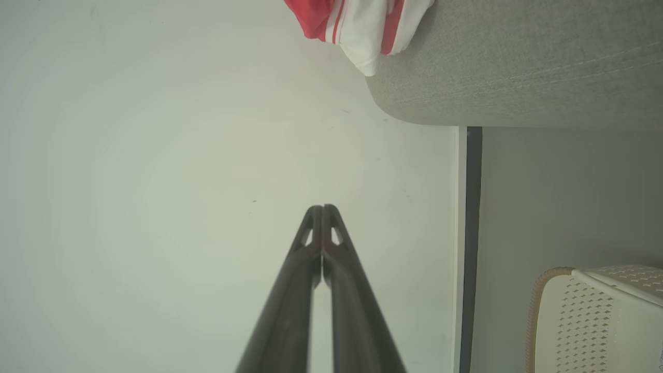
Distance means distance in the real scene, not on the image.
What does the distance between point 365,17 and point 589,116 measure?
0.640 feet

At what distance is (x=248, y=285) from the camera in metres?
0.680

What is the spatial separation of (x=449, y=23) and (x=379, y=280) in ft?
2.130

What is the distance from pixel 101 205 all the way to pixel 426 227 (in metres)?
0.816

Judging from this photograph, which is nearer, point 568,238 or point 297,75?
point 568,238

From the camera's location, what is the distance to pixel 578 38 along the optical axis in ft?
0.429

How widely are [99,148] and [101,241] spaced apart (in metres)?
0.221

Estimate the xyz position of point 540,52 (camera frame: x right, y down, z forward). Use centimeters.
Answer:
(13.1, -9.7, 15.3)

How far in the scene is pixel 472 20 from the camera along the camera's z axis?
7.22 inches

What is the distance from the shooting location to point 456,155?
0.670m

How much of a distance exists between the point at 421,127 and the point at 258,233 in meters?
0.494

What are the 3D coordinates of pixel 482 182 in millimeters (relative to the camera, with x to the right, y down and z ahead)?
(387, -62, 650)

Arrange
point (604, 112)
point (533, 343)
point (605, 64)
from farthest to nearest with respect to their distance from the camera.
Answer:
point (533, 343)
point (604, 112)
point (605, 64)

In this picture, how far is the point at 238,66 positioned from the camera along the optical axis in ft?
1.775

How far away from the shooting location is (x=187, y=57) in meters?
0.520

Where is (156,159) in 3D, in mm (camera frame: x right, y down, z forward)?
(-400, -105, 562)

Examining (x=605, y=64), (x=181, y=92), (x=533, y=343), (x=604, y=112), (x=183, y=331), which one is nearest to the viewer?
(x=605, y=64)

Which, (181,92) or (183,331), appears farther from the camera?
(183,331)

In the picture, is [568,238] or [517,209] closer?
[568,238]

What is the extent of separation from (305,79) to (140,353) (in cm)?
85.0

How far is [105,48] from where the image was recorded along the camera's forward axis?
49.0 centimetres

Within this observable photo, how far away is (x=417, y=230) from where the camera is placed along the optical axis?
716 mm

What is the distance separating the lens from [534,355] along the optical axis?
1.409 feet
